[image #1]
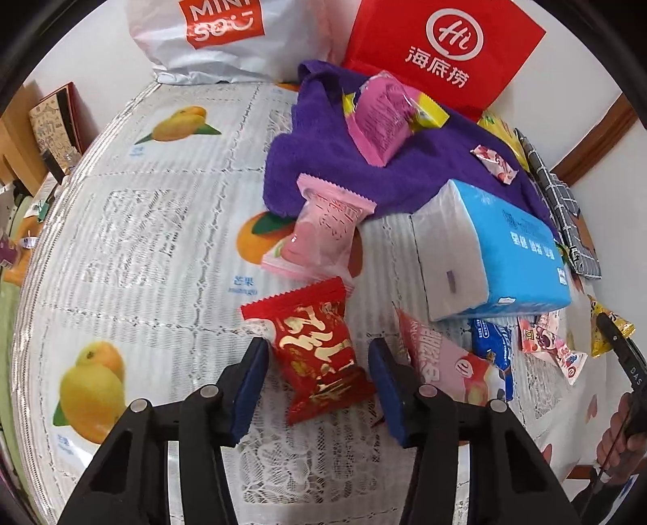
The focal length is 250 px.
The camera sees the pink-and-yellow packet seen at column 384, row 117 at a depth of 18 cm.
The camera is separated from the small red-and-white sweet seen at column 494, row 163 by 26 cm.
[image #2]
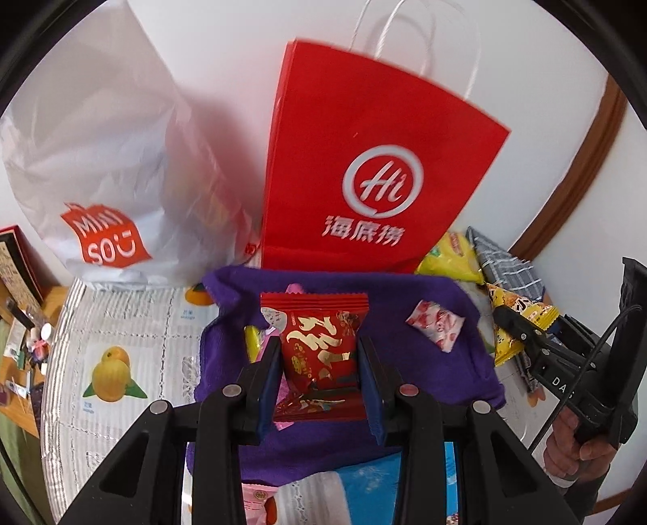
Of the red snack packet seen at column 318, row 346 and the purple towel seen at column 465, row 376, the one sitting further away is the purple towel.
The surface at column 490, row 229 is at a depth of 48 cm.
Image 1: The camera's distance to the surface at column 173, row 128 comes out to 18 cm.
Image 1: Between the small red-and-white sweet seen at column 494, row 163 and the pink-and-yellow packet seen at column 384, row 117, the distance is 21 cm.
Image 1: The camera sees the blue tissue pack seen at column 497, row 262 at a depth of 12 cm.
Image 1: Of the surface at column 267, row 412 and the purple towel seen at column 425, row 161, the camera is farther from the purple towel seen at column 425, row 161.
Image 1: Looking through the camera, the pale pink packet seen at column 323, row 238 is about 14 cm away.
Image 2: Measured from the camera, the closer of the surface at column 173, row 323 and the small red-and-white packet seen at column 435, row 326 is the surface at column 173, row 323.
